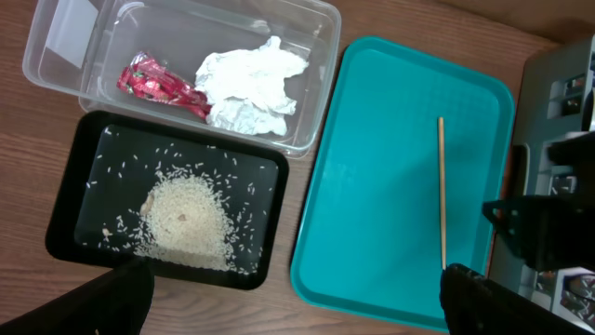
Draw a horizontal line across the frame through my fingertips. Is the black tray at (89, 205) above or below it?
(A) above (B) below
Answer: (A) above
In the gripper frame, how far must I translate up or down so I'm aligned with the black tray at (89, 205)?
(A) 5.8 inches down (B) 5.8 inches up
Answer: (A) 5.8 inches down
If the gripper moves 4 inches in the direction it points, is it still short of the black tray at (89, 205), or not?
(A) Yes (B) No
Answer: (A) Yes
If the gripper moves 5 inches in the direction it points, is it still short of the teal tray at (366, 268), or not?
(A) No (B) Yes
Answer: (B) Yes
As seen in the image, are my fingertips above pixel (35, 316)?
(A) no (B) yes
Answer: (B) yes
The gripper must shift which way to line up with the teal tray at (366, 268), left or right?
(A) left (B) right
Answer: (B) right
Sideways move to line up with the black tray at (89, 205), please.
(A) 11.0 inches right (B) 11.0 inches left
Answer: (B) 11.0 inches left
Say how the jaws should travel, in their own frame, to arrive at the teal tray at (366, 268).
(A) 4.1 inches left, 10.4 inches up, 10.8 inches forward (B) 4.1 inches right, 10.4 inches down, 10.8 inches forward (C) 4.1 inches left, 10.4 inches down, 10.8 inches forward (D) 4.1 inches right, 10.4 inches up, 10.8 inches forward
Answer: (B) 4.1 inches right, 10.4 inches down, 10.8 inches forward
